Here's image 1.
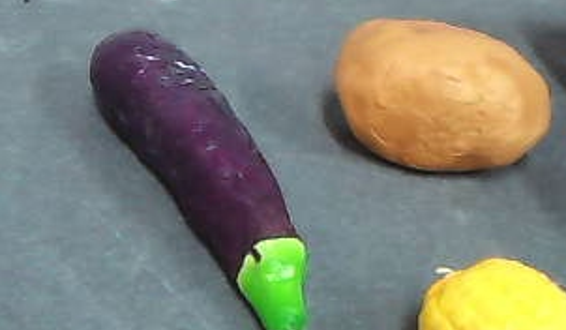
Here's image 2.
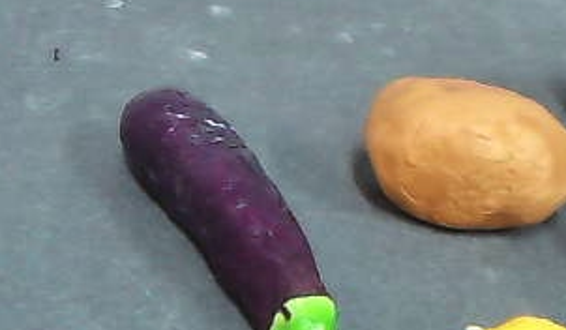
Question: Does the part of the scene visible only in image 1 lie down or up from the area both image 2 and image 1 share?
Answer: down

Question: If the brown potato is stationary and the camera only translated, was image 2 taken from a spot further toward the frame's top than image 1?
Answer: yes

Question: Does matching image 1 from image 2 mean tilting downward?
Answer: yes

